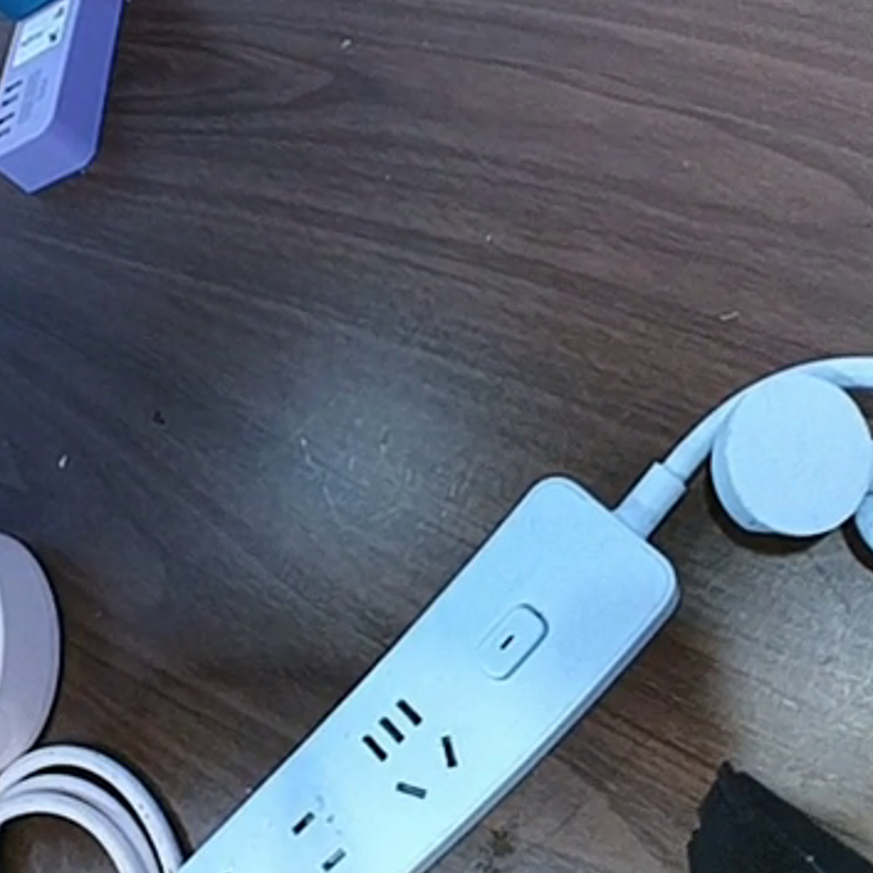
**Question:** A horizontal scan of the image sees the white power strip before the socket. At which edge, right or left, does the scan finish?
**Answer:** left

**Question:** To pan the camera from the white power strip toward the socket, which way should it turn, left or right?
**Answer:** left

